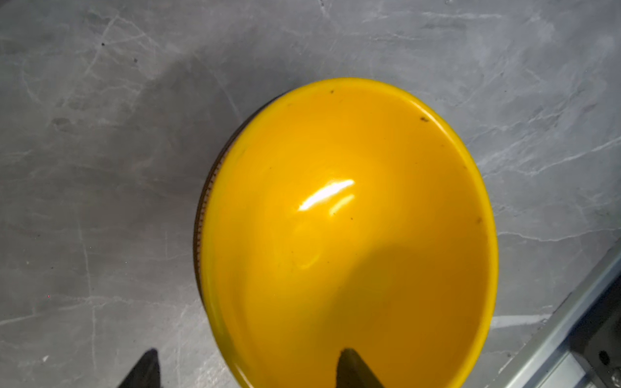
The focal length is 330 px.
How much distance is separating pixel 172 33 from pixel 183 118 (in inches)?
1.62

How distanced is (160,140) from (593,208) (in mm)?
273

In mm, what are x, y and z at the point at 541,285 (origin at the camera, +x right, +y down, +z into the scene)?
(142, 54, 239)

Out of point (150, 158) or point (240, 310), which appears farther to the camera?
point (150, 158)

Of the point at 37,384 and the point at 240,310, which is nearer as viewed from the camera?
the point at 240,310

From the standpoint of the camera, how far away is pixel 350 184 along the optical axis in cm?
15.1

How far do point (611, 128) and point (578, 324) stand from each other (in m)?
0.120

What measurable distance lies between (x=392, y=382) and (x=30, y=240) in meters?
0.173

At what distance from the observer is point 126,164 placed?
154 mm

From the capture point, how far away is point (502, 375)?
0.235m

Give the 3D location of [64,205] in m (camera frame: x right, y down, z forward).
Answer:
(-0.123, 0.006, 0.146)

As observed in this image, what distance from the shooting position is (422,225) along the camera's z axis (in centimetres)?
15.1

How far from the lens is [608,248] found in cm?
25.5

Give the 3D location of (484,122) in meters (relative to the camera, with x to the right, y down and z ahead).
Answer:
(0.102, -0.041, 0.219)

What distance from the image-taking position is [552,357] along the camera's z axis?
0.810 feet

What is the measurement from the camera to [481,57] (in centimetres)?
21.5

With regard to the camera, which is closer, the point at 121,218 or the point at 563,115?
the point at 121,218

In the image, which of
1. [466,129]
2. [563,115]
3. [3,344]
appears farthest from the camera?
[563,115]

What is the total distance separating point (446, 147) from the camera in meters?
0.133

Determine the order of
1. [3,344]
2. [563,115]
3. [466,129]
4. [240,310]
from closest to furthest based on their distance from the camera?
[240,310] → [3,344] → [466,129] → [563,115]

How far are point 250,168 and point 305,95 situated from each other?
2.9 centimetres

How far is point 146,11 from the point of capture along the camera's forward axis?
0.152 metres

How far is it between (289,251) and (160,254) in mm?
72
